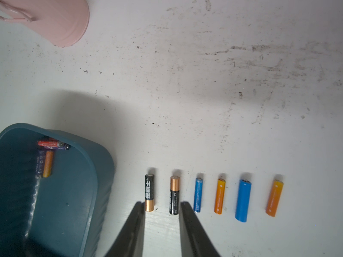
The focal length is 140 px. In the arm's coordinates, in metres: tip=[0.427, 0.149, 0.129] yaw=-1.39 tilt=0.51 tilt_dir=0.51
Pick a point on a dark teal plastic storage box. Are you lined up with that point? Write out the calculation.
Dark teal plastic storage box: pixel (106, 182)
Where the gripper would land: (173, 165)
Gap right in the image ≈ -0.088 m
Gap up in the image ≈ -0.018 m
Image right, in the arm's axes = (cos(yaw), sin(yaw)) = (cos(-1.39), sin(-1.39)) = (0.180, -0.984)
Image up, in the arm's axes = (-sin(yaw), cos(yaw)) = (0.984, 0.180)
Move = gap right · image right + gap up · image up = -0.088 · (0.180, -0.984) + (-0.018) · (0.984, 0.180) = (-0.034, 0.083) m
Goal = tip + move = (0.427, 0.149) + (-0.034, 0.083) = (0.393, 0.232) m
Distance to move = √((-0.034)² + 0.083²) = 0.090 m
Lined up (within 0.02 m)? 0.090 ≥ 0.02, so no
